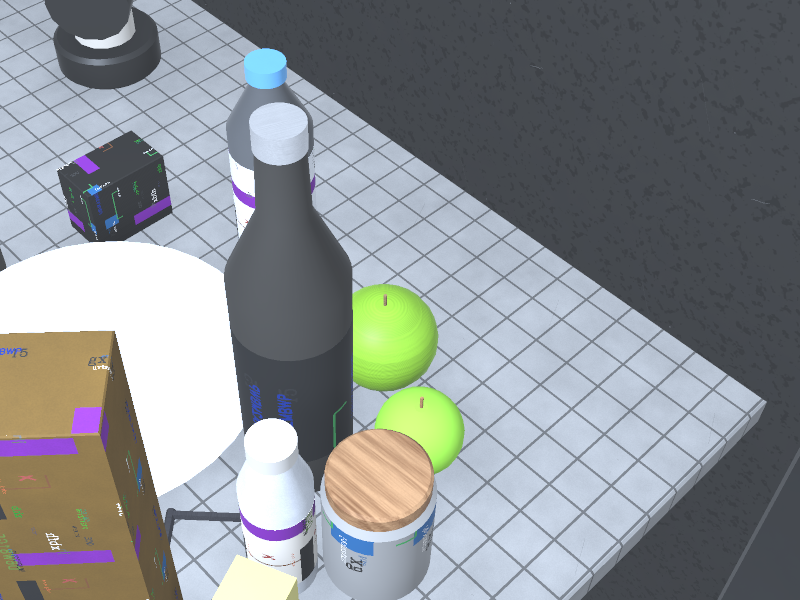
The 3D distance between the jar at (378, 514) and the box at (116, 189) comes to 39 centimetres.
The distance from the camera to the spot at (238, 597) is 66 centimetres.
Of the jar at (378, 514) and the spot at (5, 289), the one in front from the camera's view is the jar at (378, 514).
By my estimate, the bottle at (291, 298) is 62 centimetres from the camera.
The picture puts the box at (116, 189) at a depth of 88 centimetres.
